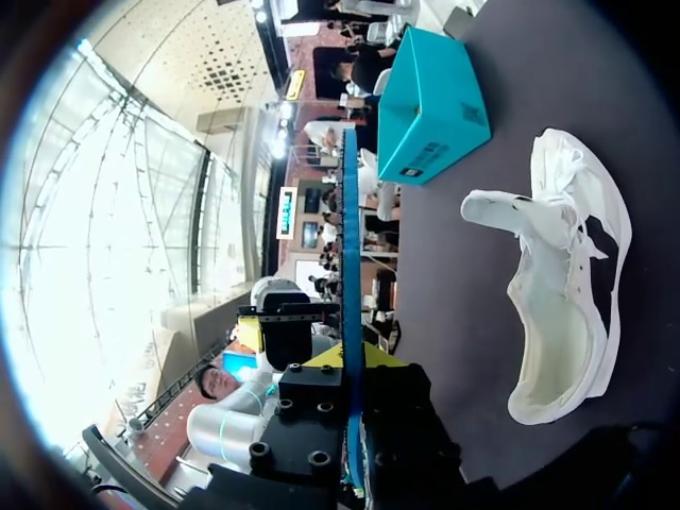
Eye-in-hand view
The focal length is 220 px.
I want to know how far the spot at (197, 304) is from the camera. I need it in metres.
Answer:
4.585 m
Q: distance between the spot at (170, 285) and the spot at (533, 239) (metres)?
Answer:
5.730 m
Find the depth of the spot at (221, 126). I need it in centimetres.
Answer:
439.0 cm
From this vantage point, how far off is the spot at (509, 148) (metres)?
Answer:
0.259 m
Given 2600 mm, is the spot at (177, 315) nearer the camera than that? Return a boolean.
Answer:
false
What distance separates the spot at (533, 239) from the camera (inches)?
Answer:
5.6 in
